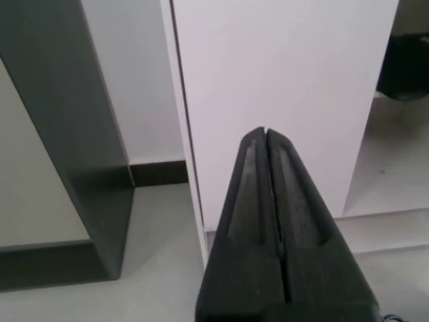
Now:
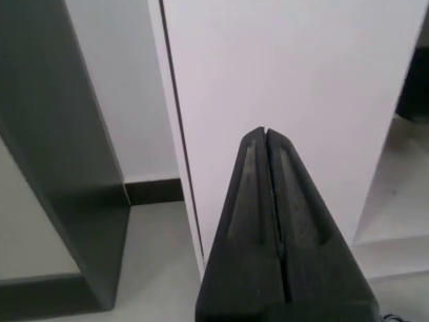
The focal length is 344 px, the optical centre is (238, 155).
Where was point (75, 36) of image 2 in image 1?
[86, 23]
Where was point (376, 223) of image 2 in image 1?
[365, 199]
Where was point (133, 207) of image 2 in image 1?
[137, 189]
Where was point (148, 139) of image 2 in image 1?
[153, 122]
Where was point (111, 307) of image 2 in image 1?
[118, 277]
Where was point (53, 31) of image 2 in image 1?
[68, 17]
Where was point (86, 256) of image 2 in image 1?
[96, 225]
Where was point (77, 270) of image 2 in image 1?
[89, 240]
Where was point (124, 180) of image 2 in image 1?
[129, 162]
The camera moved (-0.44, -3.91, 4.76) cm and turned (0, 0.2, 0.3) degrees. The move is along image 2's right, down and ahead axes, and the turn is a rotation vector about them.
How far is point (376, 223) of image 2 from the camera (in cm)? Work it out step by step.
Match in image 1: (365, 199)
Lens distortion: small
Corrected for the turn = (365, 199) rotated by (0, -0.2, -0.3) degrees = (364, 198)
Shift in y = 198 - 223 = -25 px
Pixels from centre = 198 - 155 = 43 px
Depth = (focal length × move down - pixels from centre × move ahead) / shift = (344 × (-3.91) - 43 × 4.76) / (-25) = (-1345.04 - 204.68) / (-25) = -1549.72 / (-25) = 62.0 cm
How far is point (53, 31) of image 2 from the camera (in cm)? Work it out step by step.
Match in image 1: (68, 17)
Lens distortion: small
Corrected for the turn = (68, 17) rotated by (0, -0.2, -0.3) degrees = (66, 18)
Shift in x = 66 - 53 = 13 px
Pixels from centre = 66 - 238 = -172 px
Depth = (focal length × move right - pixels from centre × move ahead) / shift = (344 × (-0.44) - (-172) × 4.76) / 13 = (-151.36 - (-818.72)) / 13 = 667.36 / 13 = 51.3 cm
